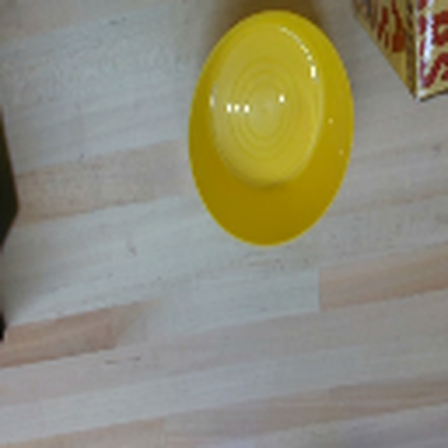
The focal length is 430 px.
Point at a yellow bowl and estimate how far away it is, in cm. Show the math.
Location: (271, 120)
Edge pixels: (190, 127), (351, 127)
Size in the image = 351 - 190 = 161 px
True size: about 12.0 cm
Depth = focal length * true size / size in the image = 430 * 12.0 / 161 = 32.0 cm
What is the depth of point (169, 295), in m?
0.404
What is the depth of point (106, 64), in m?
0.330
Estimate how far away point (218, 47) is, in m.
0.306
